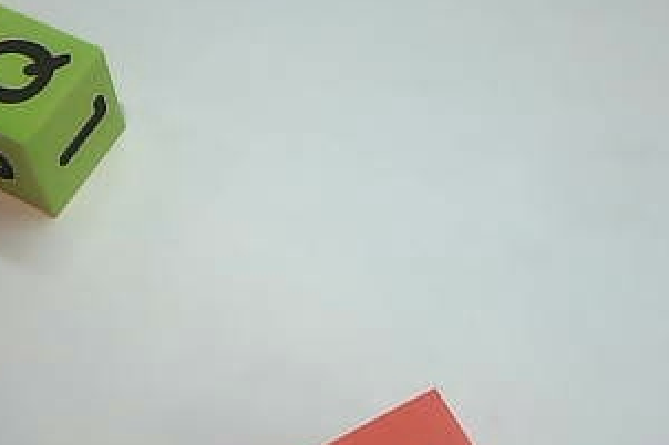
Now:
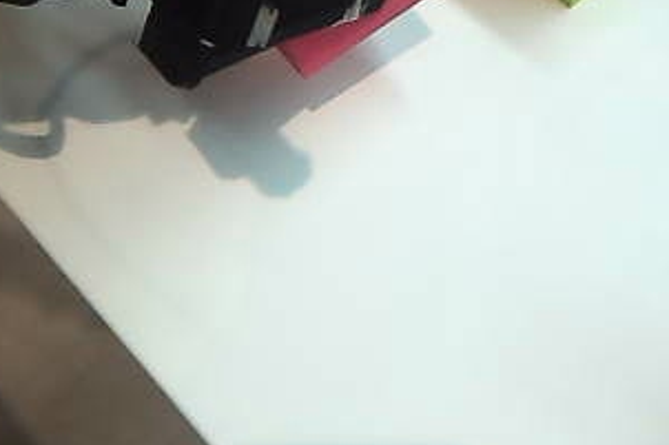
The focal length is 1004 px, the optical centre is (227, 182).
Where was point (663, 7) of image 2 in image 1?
[130, 198]
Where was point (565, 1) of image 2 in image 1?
[50, 212]
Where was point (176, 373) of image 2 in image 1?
out of view
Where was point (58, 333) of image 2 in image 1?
out of view
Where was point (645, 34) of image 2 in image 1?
[119, 224]
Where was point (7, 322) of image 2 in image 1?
out of view
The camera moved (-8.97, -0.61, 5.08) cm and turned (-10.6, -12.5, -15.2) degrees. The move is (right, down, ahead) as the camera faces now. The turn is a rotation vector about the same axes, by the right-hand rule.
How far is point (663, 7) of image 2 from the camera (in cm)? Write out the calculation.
Same point in image 1: (130, 198)
Lens distortion: small
Without the rotation = (130, 198) rotated by (10.6, 12.5, 15.2) degrees = (372, 15)
Shift in x = 372 − 663 = -291 px
Pixels from centre = 372 − 227 = 145 px
Depth = (focal length × move right − pixels from centre × move ahead) / shift = (1004 × (-8.97) − 145 × 5.08) / (-291) = (-9005.88 − 736.6) / (-291) = -9742.48 / (-291) = 33.5 cm
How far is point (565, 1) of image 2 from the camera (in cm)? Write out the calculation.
Same point in image 1: (50, 212)
Lens distortion: small
Without the rotation = (50, 212) rotated by (10.6, 12.5, 15.2) degrees = (291, 9)
Shift in x = 291 − 565 = -274 px
Pixels from centre = 291 − 227 = 64 px
Depth = (focal length × move right − pixels from centre × move ahead) / shift = (1004 × (-8.97) − 64 × 5.08) / (-274) = (-9005.88 − 325.12) / (-274) = -9331 / (-274) = 34.1 cm
